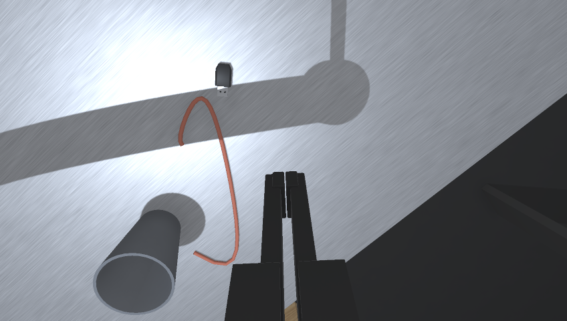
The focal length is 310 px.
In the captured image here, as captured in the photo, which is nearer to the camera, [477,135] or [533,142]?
[477,135]

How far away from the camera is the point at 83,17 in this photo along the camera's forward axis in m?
0.321

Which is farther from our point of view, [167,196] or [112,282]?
[167,196]

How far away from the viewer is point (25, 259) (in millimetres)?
405

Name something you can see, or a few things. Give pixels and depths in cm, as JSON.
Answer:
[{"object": "cup", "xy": [140, 274], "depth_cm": 37.1}, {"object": "USB stick", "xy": [222, 79], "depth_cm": 35.1}]

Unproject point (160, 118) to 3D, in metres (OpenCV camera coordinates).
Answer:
(-0.146, -0.050, 0.367)

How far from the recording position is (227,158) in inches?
15.39

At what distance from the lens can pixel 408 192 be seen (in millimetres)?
451

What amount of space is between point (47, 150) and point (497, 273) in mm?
2060

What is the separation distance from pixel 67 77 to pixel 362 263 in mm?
1477

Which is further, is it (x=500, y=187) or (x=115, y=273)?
(x=500, y=187)

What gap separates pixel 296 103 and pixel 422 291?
1658mm

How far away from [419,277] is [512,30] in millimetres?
1516

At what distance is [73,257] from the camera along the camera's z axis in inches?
16.29

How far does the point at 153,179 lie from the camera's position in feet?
1.285

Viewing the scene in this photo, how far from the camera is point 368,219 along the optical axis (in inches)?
18.02

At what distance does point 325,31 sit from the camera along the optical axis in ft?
1.177

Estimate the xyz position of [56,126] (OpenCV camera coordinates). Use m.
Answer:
(-0.260, -0.039, 0.354)
